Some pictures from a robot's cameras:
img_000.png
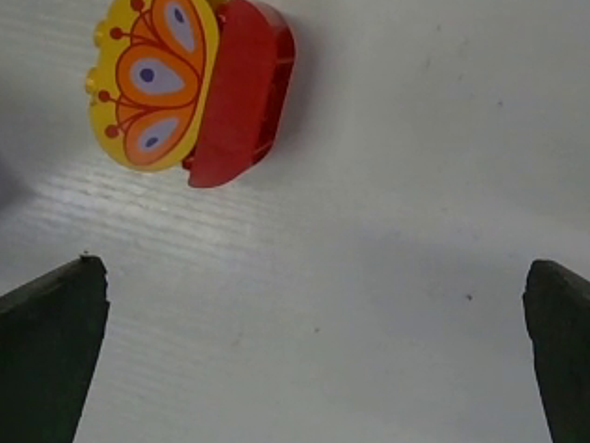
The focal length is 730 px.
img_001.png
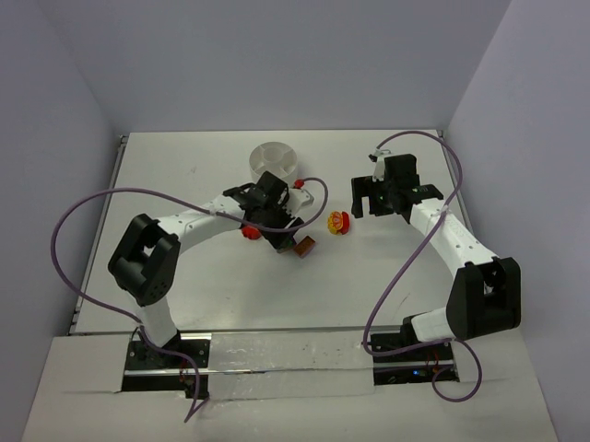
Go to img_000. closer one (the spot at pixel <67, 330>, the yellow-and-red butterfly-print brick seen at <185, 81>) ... The spot at pixel <67, 330>
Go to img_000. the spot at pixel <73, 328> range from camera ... 5 inches
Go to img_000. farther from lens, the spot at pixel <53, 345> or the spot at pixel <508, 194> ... The spot at pixel <508, 194>
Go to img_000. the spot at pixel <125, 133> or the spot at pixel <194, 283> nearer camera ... The spot at pixel <125, 133>
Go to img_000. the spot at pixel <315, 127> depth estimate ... 10 inches
